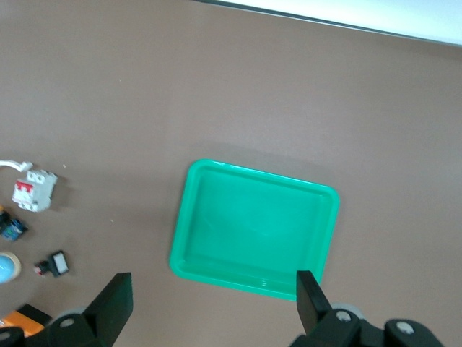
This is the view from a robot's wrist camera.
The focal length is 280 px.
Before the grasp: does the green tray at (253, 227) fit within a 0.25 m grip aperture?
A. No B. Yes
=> A. No
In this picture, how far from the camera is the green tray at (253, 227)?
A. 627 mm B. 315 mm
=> A. 627 mm
